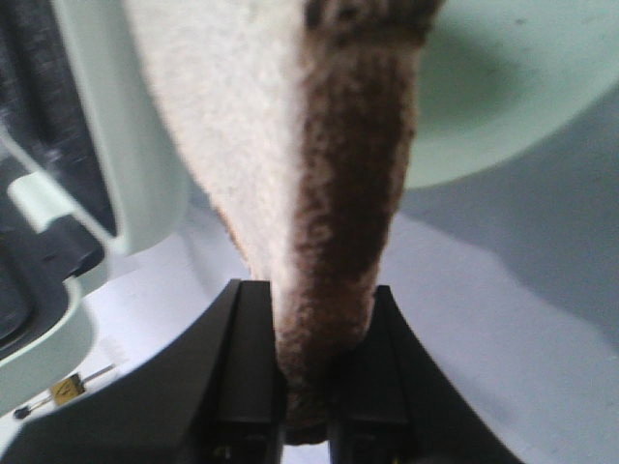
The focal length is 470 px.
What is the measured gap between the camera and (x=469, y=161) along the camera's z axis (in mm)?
134

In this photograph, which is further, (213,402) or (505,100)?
(505,100)

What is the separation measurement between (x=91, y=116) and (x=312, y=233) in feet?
0.501

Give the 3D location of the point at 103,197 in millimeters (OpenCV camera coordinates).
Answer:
(-95, -6, 219)

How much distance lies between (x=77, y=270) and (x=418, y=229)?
17.5 centimetres

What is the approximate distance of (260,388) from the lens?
0.081 metres

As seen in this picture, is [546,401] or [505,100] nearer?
[505,100]

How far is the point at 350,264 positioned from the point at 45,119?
0.252 metres

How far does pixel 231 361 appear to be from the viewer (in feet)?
0.287

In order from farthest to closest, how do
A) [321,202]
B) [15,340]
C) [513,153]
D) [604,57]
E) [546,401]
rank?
[15,340] > [546,401] > [513,153] > [604,57] > [321,202]

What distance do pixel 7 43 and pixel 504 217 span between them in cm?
27.4

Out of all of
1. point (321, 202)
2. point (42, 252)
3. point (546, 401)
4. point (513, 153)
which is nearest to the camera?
point (321, 202)

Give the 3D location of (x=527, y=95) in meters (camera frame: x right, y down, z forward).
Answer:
(0.050, -0.026, 0.109)

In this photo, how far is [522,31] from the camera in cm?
10.8

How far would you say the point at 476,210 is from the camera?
141mm

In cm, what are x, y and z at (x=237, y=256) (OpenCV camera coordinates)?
(-4.2, 2.6, 27.1)

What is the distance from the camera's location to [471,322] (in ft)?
0.515

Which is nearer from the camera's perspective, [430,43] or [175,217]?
[430,43]

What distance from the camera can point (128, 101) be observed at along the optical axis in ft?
0.637

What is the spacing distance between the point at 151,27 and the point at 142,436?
109 millimetres

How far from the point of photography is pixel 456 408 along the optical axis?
0.075 m

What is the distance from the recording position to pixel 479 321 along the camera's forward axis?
15.4 centimetres

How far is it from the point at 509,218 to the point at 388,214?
0.263ft
